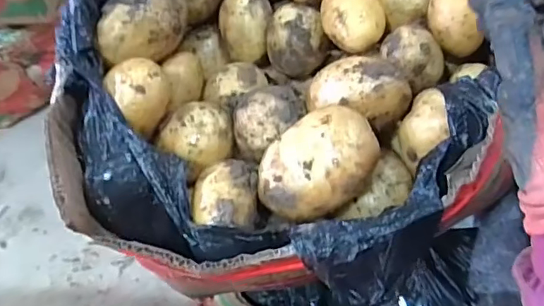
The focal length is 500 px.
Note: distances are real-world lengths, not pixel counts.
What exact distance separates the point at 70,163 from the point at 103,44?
108mm

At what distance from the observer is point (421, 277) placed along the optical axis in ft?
1.925

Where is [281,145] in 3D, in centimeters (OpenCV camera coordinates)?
(1.0, -0.7, 38.3)

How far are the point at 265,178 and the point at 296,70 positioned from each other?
0.159 meters

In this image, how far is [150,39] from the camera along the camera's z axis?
466 mm

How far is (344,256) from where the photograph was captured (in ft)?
1.118

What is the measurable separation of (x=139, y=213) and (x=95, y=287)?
22.03 inches

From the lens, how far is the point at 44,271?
950 millimetres

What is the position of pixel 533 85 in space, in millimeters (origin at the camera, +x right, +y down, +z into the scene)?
(133, -34, 233)

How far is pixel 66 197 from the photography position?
15.39 inches

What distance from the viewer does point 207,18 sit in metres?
0.551

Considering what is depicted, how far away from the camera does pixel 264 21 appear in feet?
1.691

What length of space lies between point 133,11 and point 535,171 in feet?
1.178

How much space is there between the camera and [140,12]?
18.03 inches

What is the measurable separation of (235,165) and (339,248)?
108 mm

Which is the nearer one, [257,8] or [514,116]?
[514,116]

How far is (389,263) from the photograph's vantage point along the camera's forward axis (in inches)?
13.63

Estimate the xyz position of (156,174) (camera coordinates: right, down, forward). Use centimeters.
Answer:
(-8.2, 1.4, 40.5)

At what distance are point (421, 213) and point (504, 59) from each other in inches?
5.20
